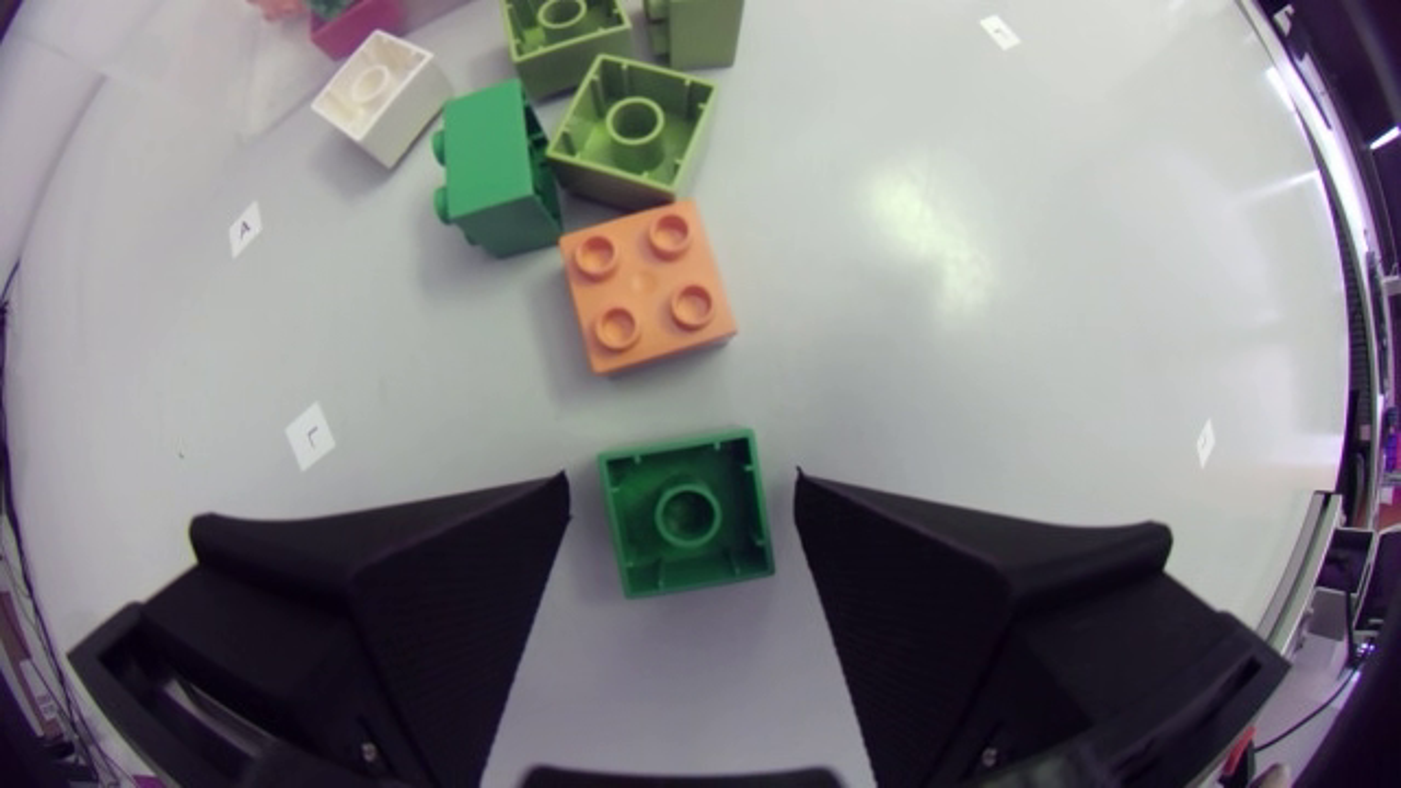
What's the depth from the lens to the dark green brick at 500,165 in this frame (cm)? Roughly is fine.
9
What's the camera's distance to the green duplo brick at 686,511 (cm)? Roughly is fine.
11
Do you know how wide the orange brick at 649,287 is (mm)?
32
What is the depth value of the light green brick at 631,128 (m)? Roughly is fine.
0.11
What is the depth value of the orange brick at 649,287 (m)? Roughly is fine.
0.10
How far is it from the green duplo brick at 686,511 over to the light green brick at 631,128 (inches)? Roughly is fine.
4
